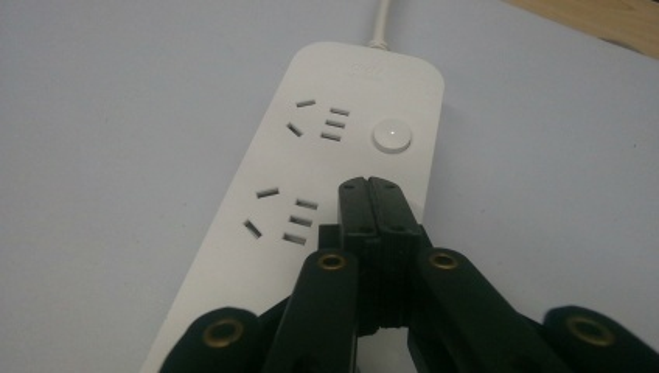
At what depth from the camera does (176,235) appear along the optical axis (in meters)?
0.14

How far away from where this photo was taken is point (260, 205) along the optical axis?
0.11 m

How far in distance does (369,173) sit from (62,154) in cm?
14.8

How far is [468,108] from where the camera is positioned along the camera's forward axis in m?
0.17

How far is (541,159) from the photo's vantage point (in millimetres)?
160

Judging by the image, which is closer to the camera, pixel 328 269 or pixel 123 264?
pixel 328 269

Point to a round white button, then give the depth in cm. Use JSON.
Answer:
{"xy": [392, 135], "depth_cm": 12.6}

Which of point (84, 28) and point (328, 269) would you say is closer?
point (328, 269)

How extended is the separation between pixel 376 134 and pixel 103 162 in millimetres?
129

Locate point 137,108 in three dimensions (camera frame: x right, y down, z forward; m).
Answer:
(-0.100, -0.041, 0.175)

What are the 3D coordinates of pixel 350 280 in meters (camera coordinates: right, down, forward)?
(0.004, 0.018, 0.065)

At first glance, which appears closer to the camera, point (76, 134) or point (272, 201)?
point (272, 201)

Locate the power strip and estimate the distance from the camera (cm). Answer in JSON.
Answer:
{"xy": [311, 170], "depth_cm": 12.0}

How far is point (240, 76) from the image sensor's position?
18.5cm

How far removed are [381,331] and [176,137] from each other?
0.447ft

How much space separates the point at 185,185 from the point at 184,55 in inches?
3.43

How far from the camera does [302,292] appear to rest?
6.2 centimetres

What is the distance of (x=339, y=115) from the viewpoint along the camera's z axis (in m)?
0.13

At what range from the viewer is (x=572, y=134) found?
0.17 meters
